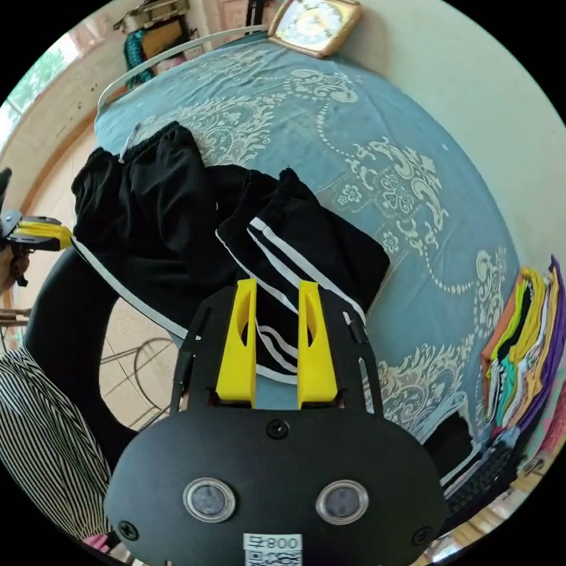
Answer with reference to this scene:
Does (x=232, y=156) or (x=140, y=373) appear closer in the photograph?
(x=232, y=156)

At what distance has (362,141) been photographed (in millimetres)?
301

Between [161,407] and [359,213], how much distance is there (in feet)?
3.800

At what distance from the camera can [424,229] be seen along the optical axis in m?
0.288

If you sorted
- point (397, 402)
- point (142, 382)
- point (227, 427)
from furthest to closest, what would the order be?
1. point (142, 382)
2. point (397, 402)
3. point (227, 427)

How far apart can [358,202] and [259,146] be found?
0.206 m

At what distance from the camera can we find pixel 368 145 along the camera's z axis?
301mm

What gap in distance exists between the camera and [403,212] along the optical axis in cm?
28.9

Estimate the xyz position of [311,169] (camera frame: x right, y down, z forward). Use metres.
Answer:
(0.051, -0.199, 0.286)

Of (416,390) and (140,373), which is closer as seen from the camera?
(416,390)

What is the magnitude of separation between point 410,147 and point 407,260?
300 mm

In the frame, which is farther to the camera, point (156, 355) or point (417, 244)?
point (156, 355)

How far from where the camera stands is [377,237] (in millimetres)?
277

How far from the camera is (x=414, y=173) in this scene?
299mm

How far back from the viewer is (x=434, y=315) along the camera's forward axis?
0.271 m

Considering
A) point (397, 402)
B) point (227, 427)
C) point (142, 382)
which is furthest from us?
point (142, 382)

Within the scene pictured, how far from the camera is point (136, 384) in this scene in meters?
0.690

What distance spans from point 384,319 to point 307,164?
29.2 centimetres

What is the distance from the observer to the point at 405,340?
263 mm

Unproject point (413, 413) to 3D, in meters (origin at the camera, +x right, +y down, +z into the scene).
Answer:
(0.259, 0.253, 0.249)

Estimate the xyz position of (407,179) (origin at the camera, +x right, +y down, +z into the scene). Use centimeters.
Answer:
(25.9, -21.5, 29.8)

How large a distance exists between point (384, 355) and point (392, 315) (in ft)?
0.220

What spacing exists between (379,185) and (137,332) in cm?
107.6
